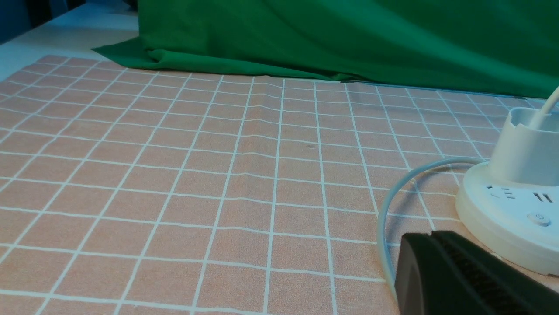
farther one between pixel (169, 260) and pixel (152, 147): Pixel (152, 147)
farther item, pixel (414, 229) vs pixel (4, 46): Pixel (4, 46)
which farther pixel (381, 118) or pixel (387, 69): Pixel (387, 69)
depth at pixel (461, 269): 9.5 cm
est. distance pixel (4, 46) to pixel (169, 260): 60.0 cm
